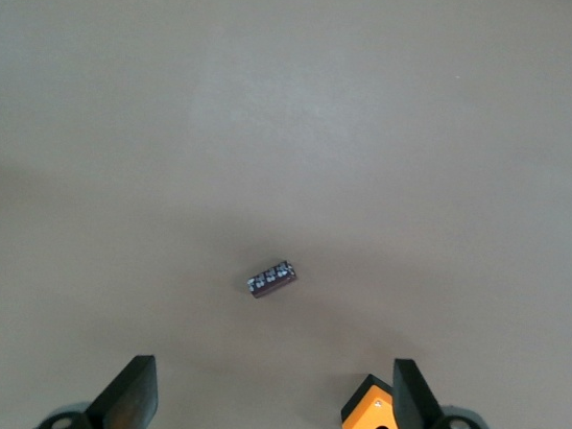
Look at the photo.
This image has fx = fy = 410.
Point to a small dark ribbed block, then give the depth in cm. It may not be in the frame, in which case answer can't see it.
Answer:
x=271, y=279, 54 centimetres
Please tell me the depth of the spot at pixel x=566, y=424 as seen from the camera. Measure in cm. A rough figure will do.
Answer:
57 centimetres.
